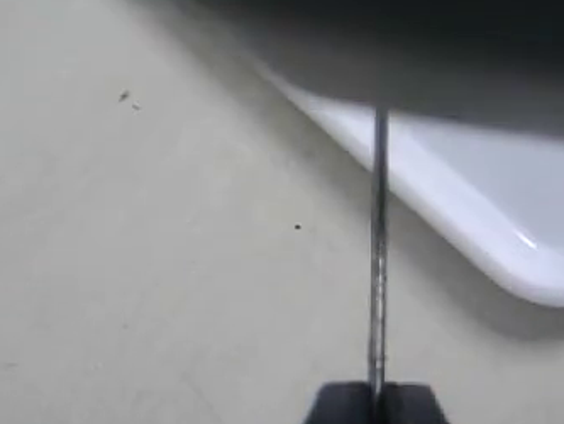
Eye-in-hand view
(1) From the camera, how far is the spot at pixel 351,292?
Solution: Roughly 0.269 m from the viewpoint.
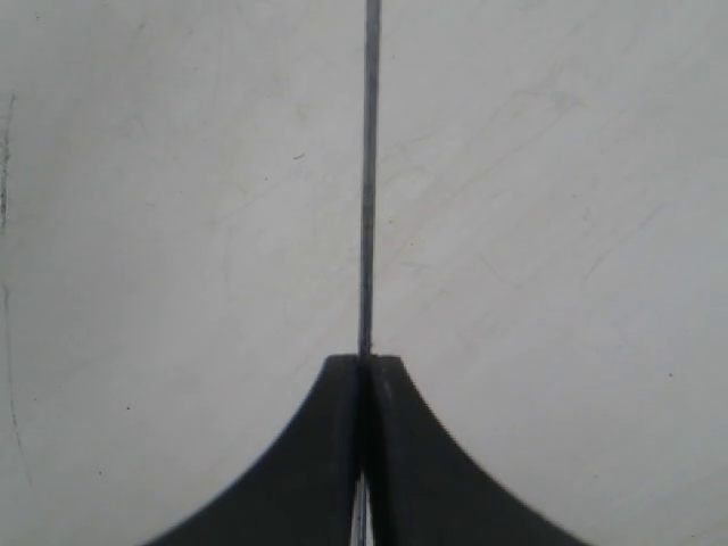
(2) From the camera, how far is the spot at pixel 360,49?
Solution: Roughly 0.207 m from the viewpoint.
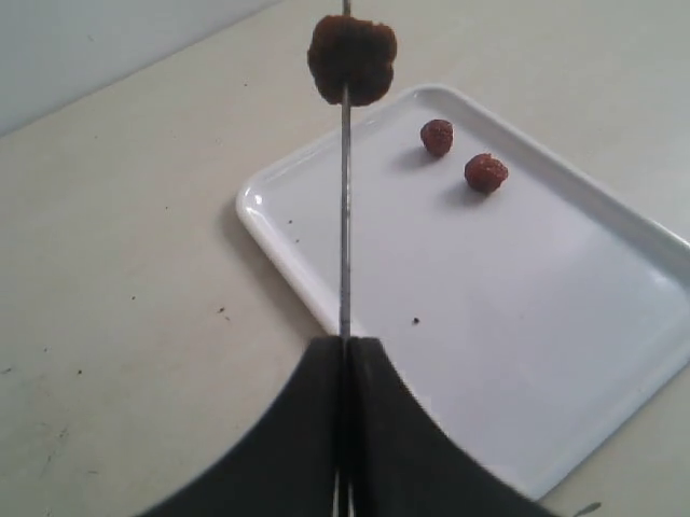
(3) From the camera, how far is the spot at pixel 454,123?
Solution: Roughly 0.393 m from the viewpoint.
